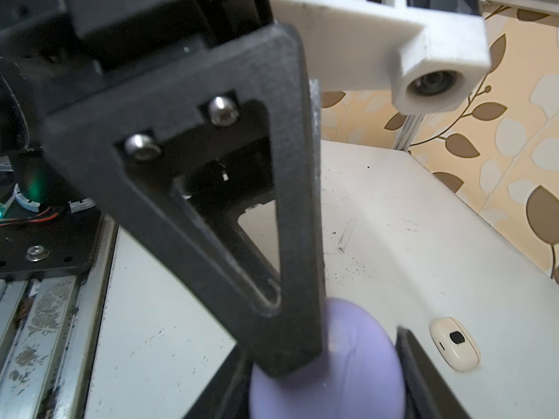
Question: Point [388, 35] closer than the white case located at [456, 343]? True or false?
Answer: true

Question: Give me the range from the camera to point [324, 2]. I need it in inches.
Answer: 3.3 inches

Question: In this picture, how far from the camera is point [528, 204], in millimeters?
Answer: 495 millimeters

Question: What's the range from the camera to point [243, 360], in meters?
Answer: 0.084 meters

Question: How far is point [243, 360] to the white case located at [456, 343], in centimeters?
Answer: 29.2 centimeters

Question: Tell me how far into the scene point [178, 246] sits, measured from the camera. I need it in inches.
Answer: 2.8 inches

